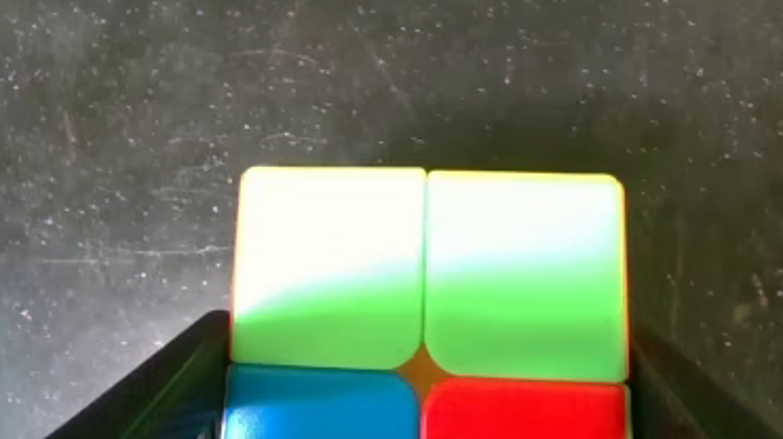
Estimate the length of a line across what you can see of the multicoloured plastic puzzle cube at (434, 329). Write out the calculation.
True size ≈ 4.9 cm
Opposite edges: (233, 329), (627, 329)
Size in pixels = 627 - 233 = 394 px
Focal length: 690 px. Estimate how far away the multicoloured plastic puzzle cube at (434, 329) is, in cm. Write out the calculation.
Distance from the camera = focal length × true size / size in pixels = 690 × 4.9 / 394 = 8.6 cm
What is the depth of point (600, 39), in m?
0.142
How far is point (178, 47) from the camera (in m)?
0.151
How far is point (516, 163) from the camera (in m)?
0.138
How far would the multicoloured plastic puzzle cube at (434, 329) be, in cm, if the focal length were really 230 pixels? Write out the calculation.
Distance from the camera = focal length × true size / size in pixels = 230 × 4.9 / 394 = 2.9 cm
